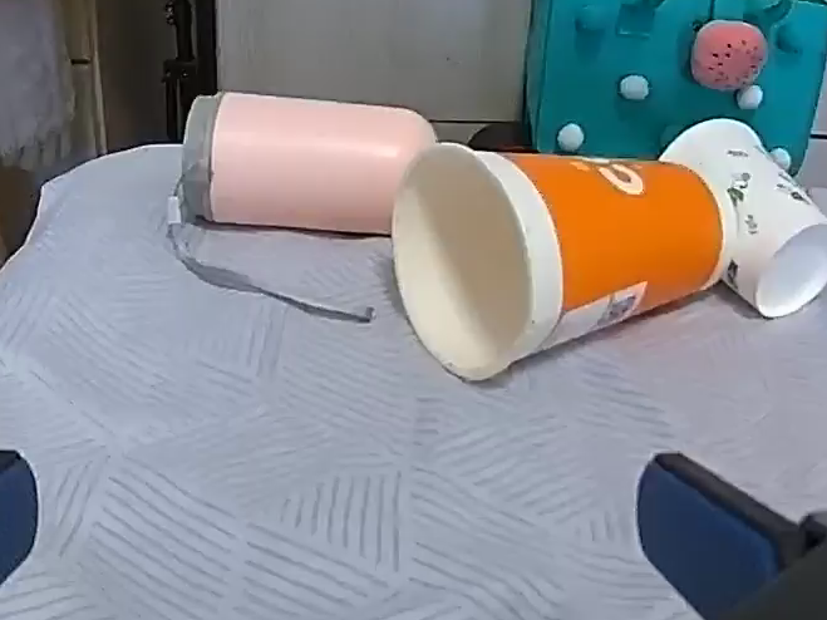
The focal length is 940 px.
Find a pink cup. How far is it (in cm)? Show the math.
Position in the image: (264, 160)
Edge pixels: (302, 228), (312, 101)
Size in the image = √((312 - 302)² + (228 - 101)²) = 127 px
Physical size ≈ 6.1 cm
Depth = focal length × physical size / size in the image = 940 × 6.1 / 127 = 45.1 cm
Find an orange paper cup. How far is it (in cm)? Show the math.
Position in the image: (515, 256)
Edge pixels: (550, 346), (567, 157)
Size in the image = √((567 - 550)² + (346 - 157)²) = 190 px
Physical size ≈ 7.4 cm
Depth = focal length × physical size / size in the image = 940 × 7.4 / 190 = 36.6 cm
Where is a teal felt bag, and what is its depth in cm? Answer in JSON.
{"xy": [646, 42], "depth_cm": 84.4}
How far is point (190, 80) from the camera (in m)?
1.13
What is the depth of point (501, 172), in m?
0.34
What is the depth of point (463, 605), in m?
0.26
